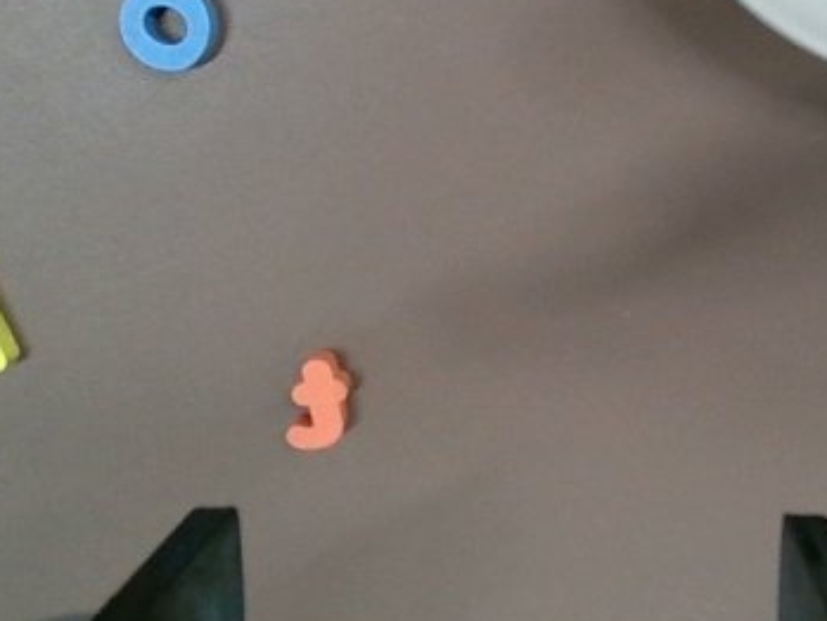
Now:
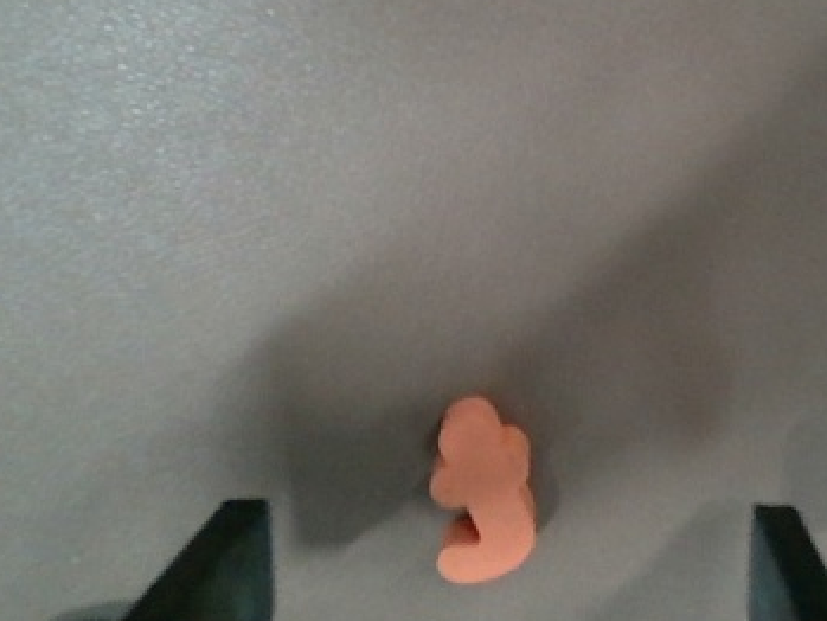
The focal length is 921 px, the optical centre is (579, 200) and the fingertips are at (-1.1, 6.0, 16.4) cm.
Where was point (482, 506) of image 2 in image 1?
[318, 408]
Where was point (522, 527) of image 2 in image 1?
[338, 422]
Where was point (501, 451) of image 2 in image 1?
[334, 381]
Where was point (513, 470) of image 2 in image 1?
[338, 392]
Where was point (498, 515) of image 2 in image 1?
[326, 414]
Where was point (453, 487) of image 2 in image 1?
[304, 395]
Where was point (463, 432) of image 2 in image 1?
[316, 368]
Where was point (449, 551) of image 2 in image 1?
[294, 429]
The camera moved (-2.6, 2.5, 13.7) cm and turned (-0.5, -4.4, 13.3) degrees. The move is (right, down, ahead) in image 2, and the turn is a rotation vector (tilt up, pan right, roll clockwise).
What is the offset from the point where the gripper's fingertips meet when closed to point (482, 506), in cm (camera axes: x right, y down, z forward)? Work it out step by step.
Same point in image 1: (318, 408)
Lens distortion: small
Corrected for the turn = (318, 408) rotated by (0.5, 4.4, -13.3) degrees = (445, 442)
Shift in y = 442 - 506 = -64 px
Pixels from centre = 442 - 200 = 242 px
Depth = (focal length * move down - pixels from centre * move ahead) / shift = (921 * 2.5 - 242 * 13.7) / (-64) = (2302.5 - 3315.4) / (-64) = -1012.9 / (-64) = 15.8 cm
Right of the camera = (x - centre x) * depth / focal length = (482 - 579) * 15.8 / 921 = -1.7 cm
Down from the camera = (y - centre y) * depth / focal length = (506 - 200) * 15.8 / 921 = 5.2 cm
From the fingertips = (right, down, depth) - fingertips = (-1.7, 5.2, 15.8) - (-1.1, 6.0, 16.4) = (-0.6, -0.8, -0.6) cm
Would closing now pinch that exact spot? yes
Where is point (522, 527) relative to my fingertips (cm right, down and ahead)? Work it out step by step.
Same point in image 1: (338, 422)
Lens distortion: small
Corrected for the turn = (338, 422) rotated by (0.5, 4.4, -13.3) degrees = (467, 451)
Shift in y = 451 - 527 = -76 px
Pixels from centre = 451 - 200 = 251 px
Depth = (focal length * move down - pixels from centre * move ahead) / shift = (921 * 2.5 - 251 * 13.7) / (-76) = (2302.5 - 3438.7) / (-76) = -1136.2 / (-76) = 15.0 cm
Right of the camera = (x - centre x) * depth / focal length = (522 - 579) * 15.0 / 921 = -0.9 cm
Down from the camera = (y - centre y) * depth / focal length = (527 - 200) * 15.0 / 921 = 5.3 cm
From the fingertips = (right, down, depth) - fingertips = (-0.9, 5.3, 15.0) - (-1.1, 6.0, 16.4) = (0.2, -0.7, -1.4) cm
Would closing now pinch that exact spot? yes
